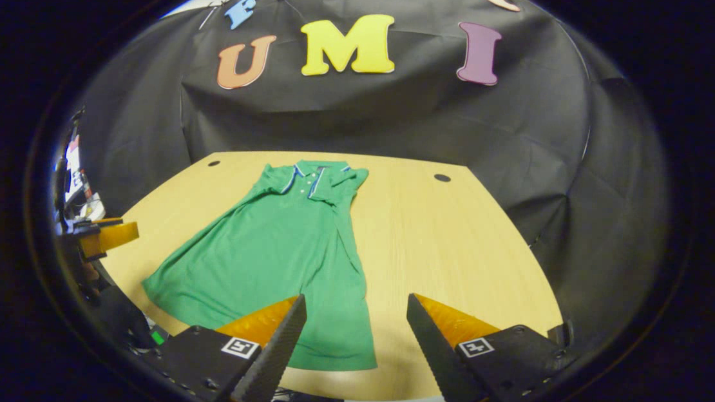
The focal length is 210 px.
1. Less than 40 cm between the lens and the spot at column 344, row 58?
No.
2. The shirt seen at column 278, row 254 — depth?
Approx. 31.1 cm.
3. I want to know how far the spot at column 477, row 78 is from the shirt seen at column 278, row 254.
Approx. 78.7 cm.
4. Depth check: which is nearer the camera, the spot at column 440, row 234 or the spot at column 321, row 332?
The spot at column 321, row 332.
